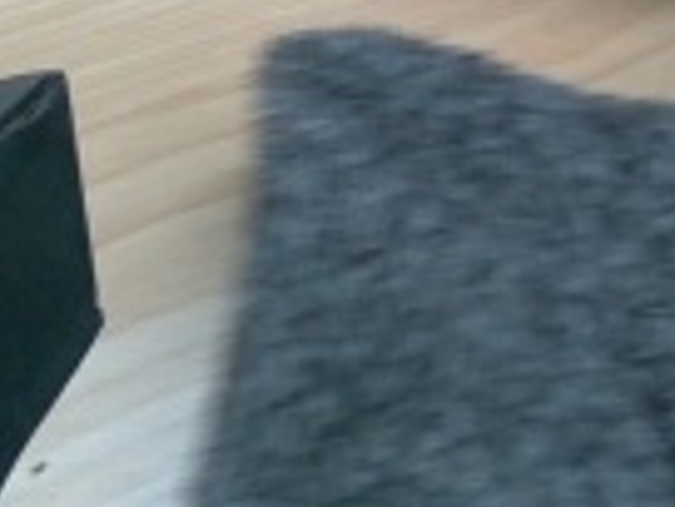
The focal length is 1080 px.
### So how far away from us is pixel [37, 315] in this picture? Measure in millimeters.
around 94 millimeters

### So how far away from us is pixel [325, 415] in this picture? Measure in millimeters.
around 177 millimeters

### So how far away from us is pixel [409, 375] in this picture? Measure in millimeters.
around 179 millimeters

